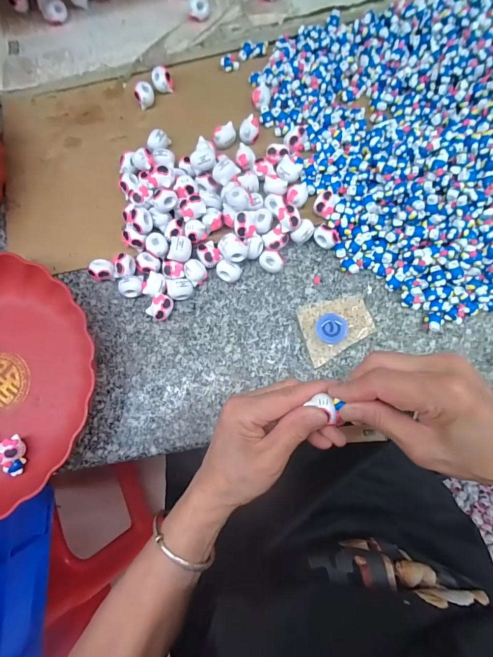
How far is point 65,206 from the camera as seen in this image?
389mm

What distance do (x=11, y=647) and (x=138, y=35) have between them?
2.670 feet

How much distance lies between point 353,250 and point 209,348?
18.5cm

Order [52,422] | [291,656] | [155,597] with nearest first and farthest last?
[291,656] → [155,597] → [52,422]

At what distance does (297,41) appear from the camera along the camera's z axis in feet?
1.33

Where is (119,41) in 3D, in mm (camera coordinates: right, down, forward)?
(-157, -352, 417)

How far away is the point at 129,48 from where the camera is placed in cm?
41.2

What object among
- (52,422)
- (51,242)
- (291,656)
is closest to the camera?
(291,656)

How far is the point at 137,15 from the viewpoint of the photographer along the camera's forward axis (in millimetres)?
429

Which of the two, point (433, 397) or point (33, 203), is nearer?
point (433, 397)

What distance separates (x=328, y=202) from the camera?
356 millimetres

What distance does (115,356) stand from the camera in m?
0.35

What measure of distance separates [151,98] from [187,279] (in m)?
0.23

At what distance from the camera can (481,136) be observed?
1.102 ft

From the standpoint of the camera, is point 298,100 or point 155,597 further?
point 298,100

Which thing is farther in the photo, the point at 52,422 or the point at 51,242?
the point at 51,242

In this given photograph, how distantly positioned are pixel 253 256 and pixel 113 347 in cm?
17.5

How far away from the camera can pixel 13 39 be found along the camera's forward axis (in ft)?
1.39

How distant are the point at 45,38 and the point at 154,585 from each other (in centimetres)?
61.3

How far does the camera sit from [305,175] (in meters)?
0.37

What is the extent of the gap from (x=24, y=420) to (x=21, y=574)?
1.007ft

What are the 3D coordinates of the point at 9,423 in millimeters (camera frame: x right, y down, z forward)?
(-238, 95, 340)

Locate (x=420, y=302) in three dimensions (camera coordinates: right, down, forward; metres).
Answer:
(0.180, -0.027, 0.352)
